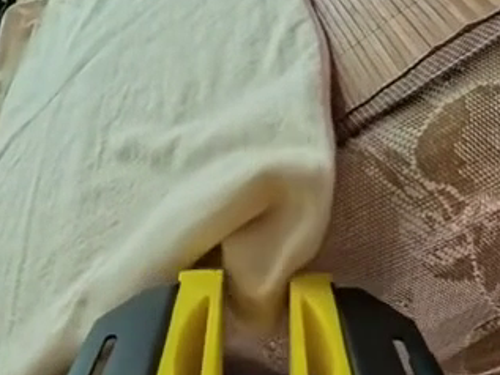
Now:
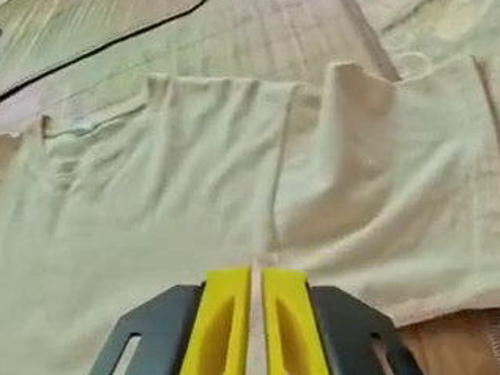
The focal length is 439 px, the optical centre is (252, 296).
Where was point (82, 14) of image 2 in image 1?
out of view
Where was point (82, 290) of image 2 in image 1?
[102, 53]
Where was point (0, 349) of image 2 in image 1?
[41, 141]
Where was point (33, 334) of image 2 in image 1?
[66, 109]
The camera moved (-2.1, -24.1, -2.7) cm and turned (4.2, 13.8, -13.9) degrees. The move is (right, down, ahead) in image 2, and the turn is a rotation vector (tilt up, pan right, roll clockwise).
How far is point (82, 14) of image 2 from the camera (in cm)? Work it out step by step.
In image 1: out of view, so can't triangulate
Depth by eye: about 69.3 cm
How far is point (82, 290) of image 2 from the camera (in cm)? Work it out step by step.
In image 1: (102, 53)
Lens distortion: too large to triangulate
Depth by eye: about 38.1 cm
